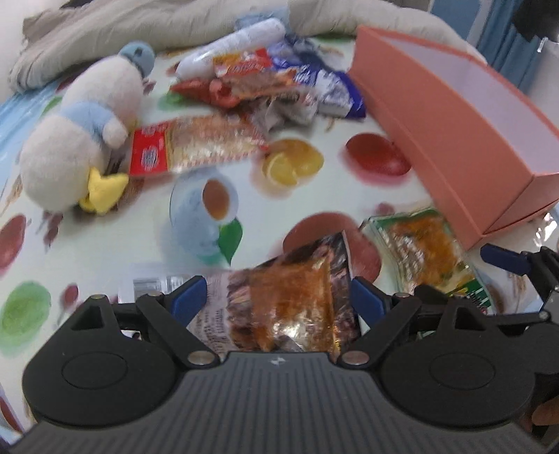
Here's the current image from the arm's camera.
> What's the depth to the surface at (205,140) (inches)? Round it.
11 in
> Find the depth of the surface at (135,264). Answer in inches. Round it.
8 in
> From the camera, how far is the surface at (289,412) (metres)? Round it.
0.04 m
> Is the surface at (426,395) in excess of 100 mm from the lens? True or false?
false
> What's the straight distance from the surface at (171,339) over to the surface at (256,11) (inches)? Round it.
25 in
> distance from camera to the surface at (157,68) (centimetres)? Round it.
43 cm
